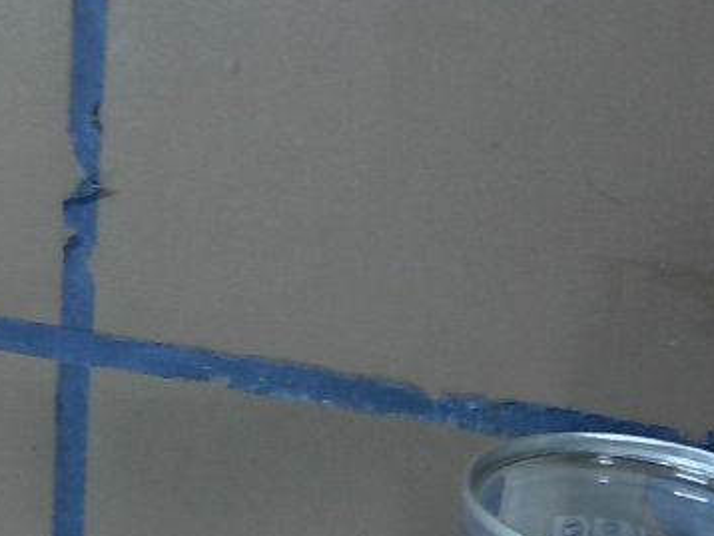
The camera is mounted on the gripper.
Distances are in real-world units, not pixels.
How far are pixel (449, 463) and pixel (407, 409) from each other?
About 0.7 inches apart.

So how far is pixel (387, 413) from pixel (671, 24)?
About 4.6 inches, straight-line.

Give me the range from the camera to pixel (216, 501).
I'd say 10.2 inches.

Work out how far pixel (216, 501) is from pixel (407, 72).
Somewhere around 5.0 inches.

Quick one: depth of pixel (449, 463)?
Roughly 9.4 inches from the viewpoint.

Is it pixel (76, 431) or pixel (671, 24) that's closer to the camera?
Should be pixel (671, 24).

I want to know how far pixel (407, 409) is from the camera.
About 9.5 inches.

